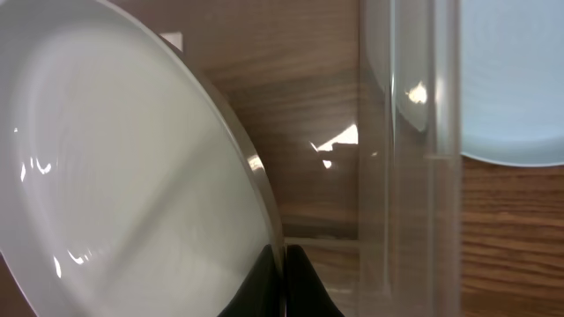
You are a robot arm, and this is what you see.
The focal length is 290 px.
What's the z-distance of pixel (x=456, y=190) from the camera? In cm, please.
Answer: 19.6
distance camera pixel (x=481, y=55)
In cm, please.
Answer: 19.3
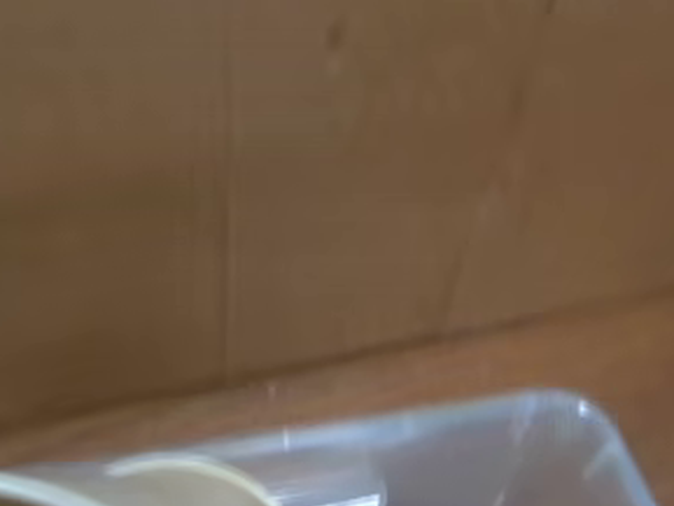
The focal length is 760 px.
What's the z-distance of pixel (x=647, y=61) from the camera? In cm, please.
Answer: 38.0
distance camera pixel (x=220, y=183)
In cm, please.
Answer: 34.5
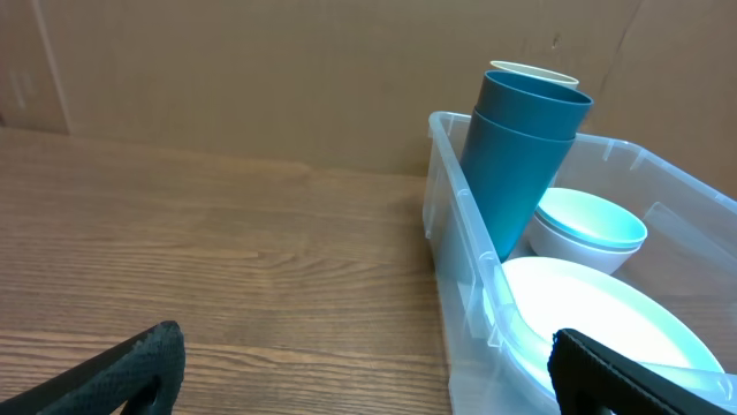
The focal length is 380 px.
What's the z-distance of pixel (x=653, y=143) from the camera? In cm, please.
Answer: 62.4
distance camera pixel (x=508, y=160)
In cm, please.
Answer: 31.1
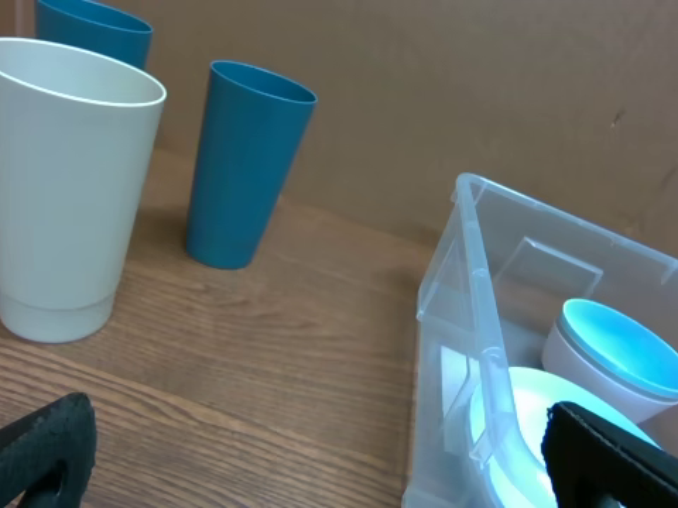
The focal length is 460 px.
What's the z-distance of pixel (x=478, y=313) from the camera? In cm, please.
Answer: 23.5
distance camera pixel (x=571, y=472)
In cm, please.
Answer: 8.7
